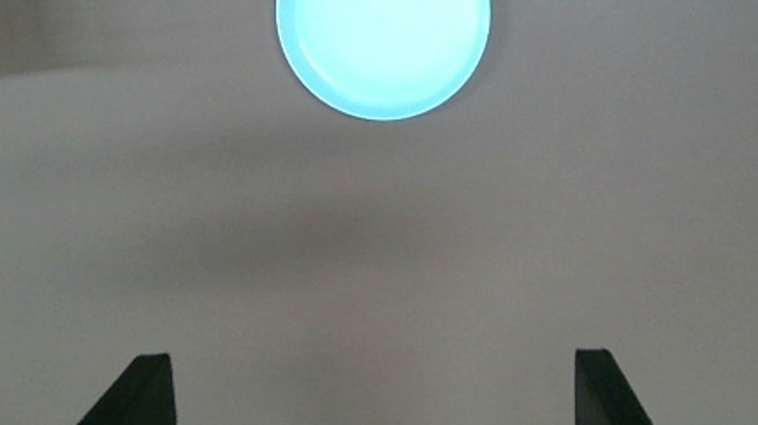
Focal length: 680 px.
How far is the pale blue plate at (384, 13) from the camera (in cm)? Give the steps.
True span ≈ 18.8 cm
Edge pixels: (275, 12), (491, 12)
Span in the image = 491 - 275 = 216 px
Distance = focal length · true span / span in the image = 680 · 18.8 / 216 = 59.2 cm
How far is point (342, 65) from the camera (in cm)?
60.8
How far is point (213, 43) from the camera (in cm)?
60.8
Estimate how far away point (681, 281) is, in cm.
63.6
